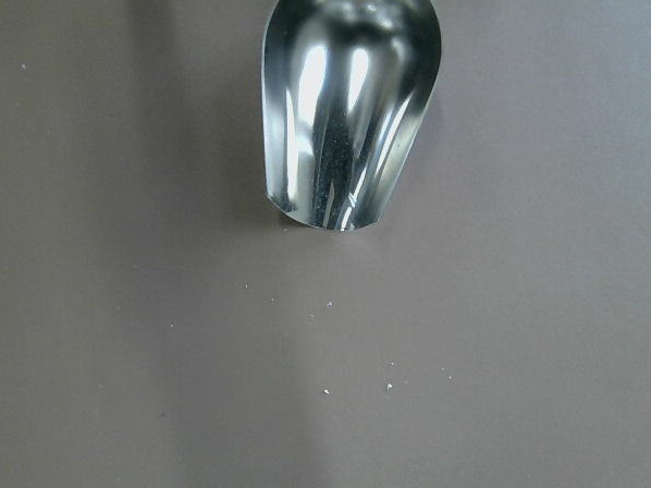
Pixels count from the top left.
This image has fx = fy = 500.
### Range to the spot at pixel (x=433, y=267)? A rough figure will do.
~31 centimeters

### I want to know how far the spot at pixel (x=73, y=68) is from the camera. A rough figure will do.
~32 centimeters

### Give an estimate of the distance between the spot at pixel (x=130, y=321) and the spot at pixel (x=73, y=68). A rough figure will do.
~16 centimeters

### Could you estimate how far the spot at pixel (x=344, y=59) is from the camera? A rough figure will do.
~28 centimeters

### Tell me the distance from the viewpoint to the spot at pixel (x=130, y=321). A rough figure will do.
~32 centimeters

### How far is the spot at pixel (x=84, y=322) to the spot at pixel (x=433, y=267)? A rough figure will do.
~22 centimeters

